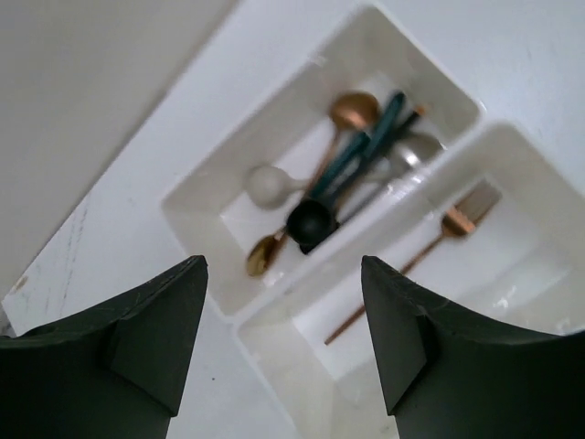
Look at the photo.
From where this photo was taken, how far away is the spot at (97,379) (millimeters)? About 69mm from the camera.
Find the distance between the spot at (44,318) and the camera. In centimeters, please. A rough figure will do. I'd estimate 52cm.
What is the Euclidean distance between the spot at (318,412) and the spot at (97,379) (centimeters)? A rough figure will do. It's about 28cm.
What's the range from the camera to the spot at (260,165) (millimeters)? Somewhere near 386mm.
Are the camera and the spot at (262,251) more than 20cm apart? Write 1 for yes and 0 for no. 1
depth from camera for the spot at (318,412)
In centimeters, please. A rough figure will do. Its depth is about 31cm.
